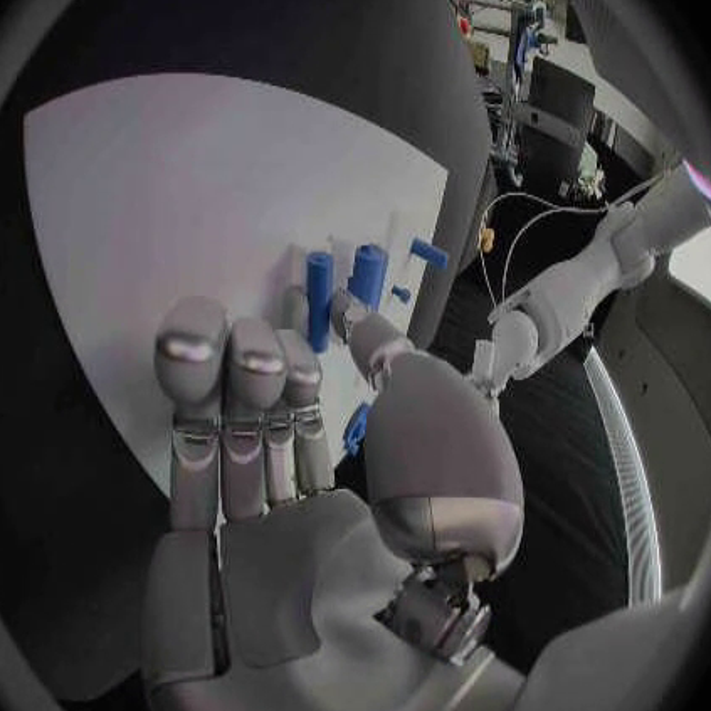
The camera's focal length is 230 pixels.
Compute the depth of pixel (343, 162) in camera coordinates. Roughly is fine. ~0.12 m
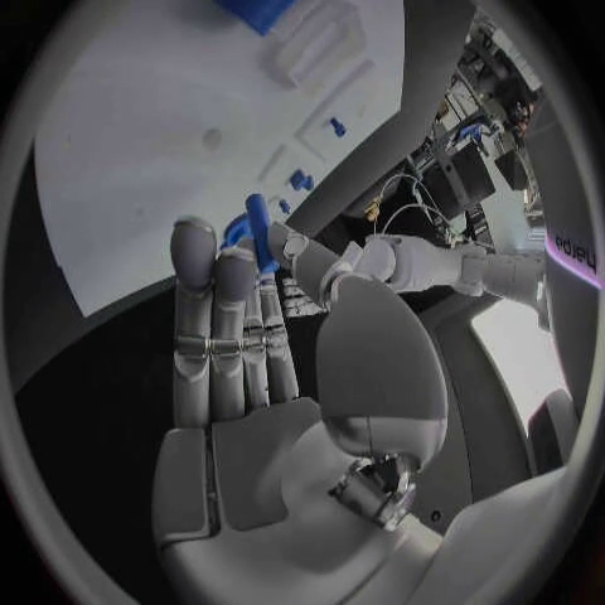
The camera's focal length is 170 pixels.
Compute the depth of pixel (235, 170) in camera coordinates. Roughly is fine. ~0.15 m
